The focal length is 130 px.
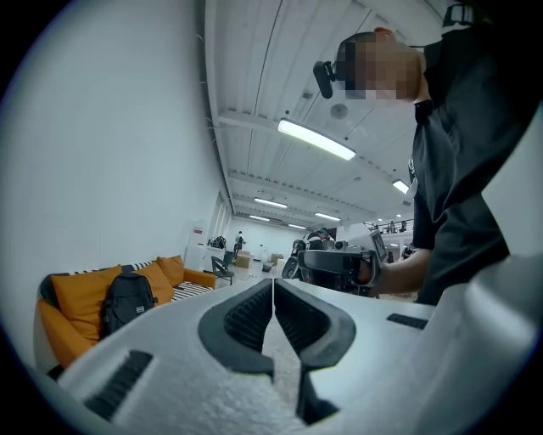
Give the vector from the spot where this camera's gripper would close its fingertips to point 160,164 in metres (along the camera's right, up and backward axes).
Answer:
(-1.113, 0.599, -0.873)

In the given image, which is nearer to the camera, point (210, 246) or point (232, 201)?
point (210, 246)

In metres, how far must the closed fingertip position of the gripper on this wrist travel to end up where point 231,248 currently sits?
4.972

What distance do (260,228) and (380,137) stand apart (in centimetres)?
450.5

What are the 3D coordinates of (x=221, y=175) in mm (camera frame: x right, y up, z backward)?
(-1351, 1186, -3244)

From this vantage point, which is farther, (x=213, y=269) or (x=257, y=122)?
(x=213, y=269)

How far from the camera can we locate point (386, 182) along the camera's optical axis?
2022mm

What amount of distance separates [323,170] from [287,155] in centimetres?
84.4

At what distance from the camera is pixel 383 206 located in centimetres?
321.1

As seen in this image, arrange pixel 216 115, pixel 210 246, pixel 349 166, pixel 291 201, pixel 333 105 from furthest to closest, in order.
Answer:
pixel 291 201 → pixel 210 246 → pixel 349 166 → pixel 216 115 → pixel 333 105

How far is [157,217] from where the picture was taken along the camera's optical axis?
1118 millimetres

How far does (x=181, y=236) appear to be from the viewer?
173.2 cm

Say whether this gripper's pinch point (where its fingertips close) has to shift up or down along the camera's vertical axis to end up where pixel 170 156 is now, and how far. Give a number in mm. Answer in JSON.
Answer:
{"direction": "up", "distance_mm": 737}

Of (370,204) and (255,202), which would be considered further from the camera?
(255,202)

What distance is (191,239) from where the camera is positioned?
2.020 metres

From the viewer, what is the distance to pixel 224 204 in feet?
14.360

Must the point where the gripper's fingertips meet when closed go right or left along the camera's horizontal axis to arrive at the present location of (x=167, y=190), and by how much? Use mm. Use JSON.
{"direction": "left", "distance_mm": 1202}

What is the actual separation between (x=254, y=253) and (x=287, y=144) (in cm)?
390.4

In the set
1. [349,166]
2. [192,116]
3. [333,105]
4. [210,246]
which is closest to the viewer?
[333,105]

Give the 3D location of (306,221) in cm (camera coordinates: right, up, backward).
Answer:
(138.4, -8.9, -494.8)

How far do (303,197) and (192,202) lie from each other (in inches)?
110.62

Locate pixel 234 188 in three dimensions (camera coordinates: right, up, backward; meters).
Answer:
(-1.241, 1.035, -4.126)

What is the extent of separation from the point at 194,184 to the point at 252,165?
4.625 feet

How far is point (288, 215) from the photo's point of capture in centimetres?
481.1

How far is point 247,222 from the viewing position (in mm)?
4991

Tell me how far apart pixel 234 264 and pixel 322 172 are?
14.223 feet

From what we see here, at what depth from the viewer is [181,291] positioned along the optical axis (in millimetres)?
1141
